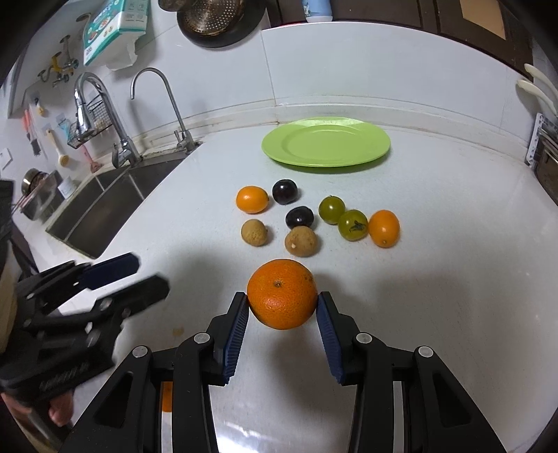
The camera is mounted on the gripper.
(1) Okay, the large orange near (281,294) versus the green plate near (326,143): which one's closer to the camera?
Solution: the large orange
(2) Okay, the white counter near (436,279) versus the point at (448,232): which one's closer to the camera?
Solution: the white counter near (436,279)
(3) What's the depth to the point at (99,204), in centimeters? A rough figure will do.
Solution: 48 centimeters
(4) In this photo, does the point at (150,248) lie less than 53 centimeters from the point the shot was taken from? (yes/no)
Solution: yes
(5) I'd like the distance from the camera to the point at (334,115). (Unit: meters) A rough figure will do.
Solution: 0.41 meters
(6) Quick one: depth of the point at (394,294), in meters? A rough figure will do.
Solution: 0.16 meters
